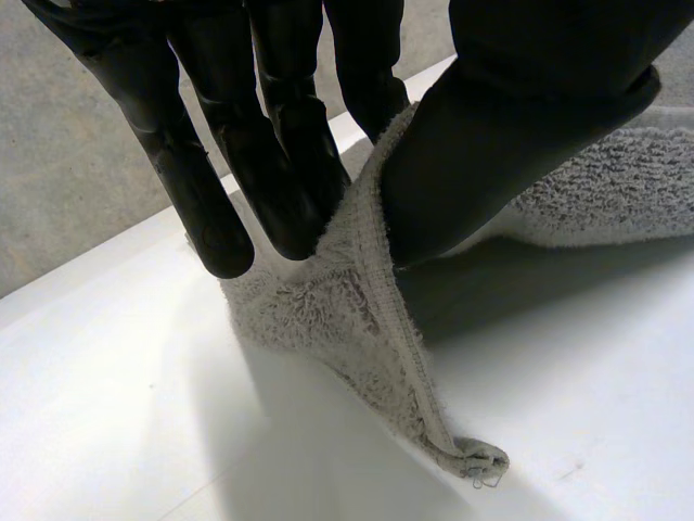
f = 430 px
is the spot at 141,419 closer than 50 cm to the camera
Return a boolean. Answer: true
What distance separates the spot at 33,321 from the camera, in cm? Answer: approximately 44.2 cm
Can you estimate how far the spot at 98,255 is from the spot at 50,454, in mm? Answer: approximately 378 mm
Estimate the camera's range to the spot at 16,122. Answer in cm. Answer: approximately 53.2 cm
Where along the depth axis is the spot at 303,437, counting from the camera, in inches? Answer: approximately 7.3 in
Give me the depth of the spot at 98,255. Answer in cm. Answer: approximately 56.1 cm
